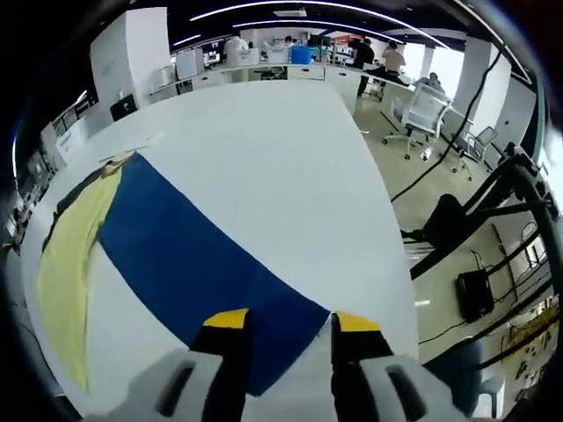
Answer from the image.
> For this image, determine the depth of point (170,106).
[a] 0.152 metres
[b] 0.289 metres
[c] 0.080 metres
[d] 0.548 metres
d
> For this image, determine the depth of point (219,245).
[a] 0.111 metres
[b] 0.171 metres
[c] 0.072 metres
[d] 0.046 metres
b
> For this image, determine the depth of point (208,158).
[a] 0.268 metres
[b] 0.412 metres
a
> For this image, determine the depth of point (392,261).
[a] 0.710 metres
[b] 0.343 metres
[c] 0.080 metres
[d] 0.166 metres
d
> For this image, determine the depth of point (331,294).
[a] 0.148 metres
[b] 0.074 metres
[c] 0.296 metres
a
> For this image, determine the depth of point (205,127).
[a] 0.139 metres
[b] 0.350 metres
[c] 0.220 metres
[d] 0.555 metres
b
> Based on this photo, what's the distance between point (219,245) and point (392,261)?
[a] 0.112 metres
[b] 0.046 metres
[c] 0.072 metres
[d] 0.175 metres
d
> What depth does the camera see point (325,161) at?
[a] 0.487 metres
[b] 0.259 metres
b
